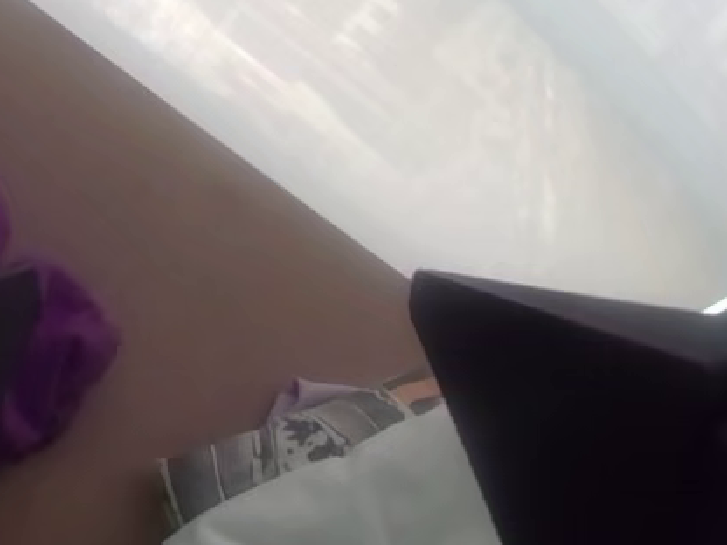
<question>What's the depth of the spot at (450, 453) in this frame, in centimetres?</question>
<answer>31.1 centimetres</answer>
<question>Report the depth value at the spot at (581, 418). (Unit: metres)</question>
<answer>0.072 metres</answer>
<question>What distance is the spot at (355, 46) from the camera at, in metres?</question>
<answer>0.583 metres</answer>
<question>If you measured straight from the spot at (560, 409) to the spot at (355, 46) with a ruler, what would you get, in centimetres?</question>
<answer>56.6 centimetres</answer>
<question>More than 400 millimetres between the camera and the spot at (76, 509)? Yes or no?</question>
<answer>no</answer>
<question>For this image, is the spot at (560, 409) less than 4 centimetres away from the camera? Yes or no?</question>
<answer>no</answer>
